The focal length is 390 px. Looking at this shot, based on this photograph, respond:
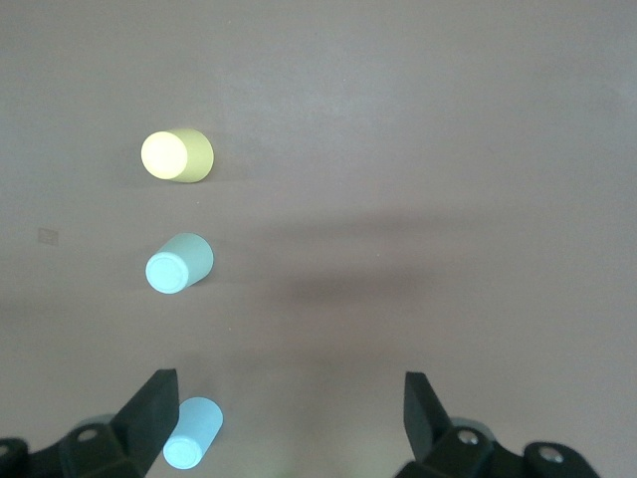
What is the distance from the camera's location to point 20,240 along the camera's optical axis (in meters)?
0.573

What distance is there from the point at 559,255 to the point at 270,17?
0.531 meters

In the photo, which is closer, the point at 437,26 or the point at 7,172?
the point at 437,26

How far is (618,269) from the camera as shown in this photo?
57.1cm

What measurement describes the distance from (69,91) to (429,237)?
54.8cm

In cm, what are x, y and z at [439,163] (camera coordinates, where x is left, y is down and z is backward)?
(-16.7, -10.8, -54.3)

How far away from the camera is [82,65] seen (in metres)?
0.521

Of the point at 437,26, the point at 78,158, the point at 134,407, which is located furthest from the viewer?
the point at 78,158

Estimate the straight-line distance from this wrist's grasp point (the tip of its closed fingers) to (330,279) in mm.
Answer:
418

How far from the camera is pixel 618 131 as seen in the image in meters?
0.530

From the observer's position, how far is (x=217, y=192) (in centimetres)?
55.6

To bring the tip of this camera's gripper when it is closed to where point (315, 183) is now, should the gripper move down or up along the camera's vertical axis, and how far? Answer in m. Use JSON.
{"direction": "up", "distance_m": 0.141}

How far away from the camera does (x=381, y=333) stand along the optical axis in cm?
59.8

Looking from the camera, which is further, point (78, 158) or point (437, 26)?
point (78, 158)

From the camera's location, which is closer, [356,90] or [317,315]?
[356,90]

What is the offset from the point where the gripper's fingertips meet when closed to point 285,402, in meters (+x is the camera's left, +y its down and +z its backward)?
(0.048, 0.204, -0.461)

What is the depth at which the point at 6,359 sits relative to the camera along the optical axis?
2.017 feet

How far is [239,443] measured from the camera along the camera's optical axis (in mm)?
642

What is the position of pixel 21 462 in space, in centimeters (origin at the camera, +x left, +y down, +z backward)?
(7.9, 5.8, -10.1)

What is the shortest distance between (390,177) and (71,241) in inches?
19.03

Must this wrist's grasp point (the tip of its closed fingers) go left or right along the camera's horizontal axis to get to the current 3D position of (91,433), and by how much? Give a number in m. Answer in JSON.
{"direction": "left", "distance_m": 0.055}

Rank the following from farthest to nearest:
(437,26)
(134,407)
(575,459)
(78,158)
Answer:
(78,158), (437,26), (134,407), (575,459)

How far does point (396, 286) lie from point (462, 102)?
0.907 ft

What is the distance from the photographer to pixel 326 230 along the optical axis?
565mm

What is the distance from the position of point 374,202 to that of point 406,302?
160 mm

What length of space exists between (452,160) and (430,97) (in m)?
0.093

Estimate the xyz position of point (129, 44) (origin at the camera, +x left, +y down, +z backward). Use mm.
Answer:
(258, -265, -515)
